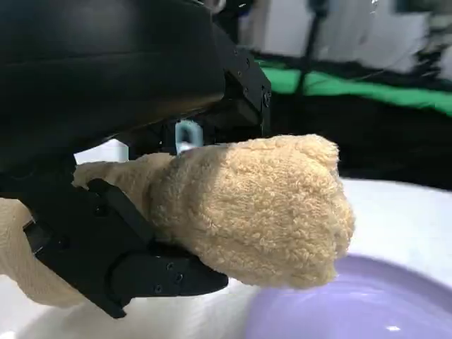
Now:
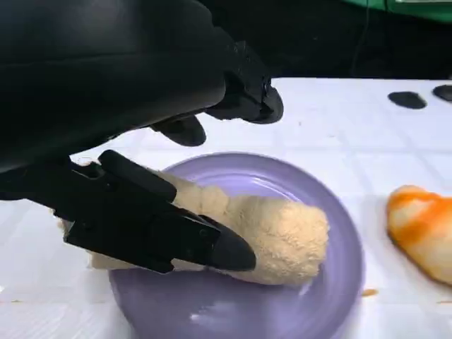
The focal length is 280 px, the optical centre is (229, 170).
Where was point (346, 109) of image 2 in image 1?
out of view
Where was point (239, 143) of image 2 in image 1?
[365, 246]
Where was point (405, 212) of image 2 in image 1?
out of view
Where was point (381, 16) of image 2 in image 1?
out of view
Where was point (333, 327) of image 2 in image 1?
out of view
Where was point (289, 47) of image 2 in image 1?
[389, 153]
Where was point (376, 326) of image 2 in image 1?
out of view
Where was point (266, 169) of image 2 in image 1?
[419, 289]
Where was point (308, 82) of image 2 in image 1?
[429, 192]
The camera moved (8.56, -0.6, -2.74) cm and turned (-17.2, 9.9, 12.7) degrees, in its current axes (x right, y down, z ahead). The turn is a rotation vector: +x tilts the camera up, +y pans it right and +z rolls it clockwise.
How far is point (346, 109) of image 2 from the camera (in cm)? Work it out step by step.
Match in image 1: out of view, so can't triangulate
Depth by eye ≈ 42.4 cm
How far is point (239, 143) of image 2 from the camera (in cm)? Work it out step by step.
Match in image 1: (365, 246)
Lens distortion: small
Corrected for the turn = (365, 246) rotated by (17.2, -9.9, -12.7) degrees = (311, 135)
Parallax in x = 311 - 239 = 72 px
Pixels from centre = 311 - 229 = 82 px
Depth = (focal length * move right - pixels from centre * move ahead) / parallax = (280 * 8.56 - 82 * (-2.74)) / 72 = (2396.8 - (-224.68)) / 72 = 2621.48 / 72 = 36.4 cm
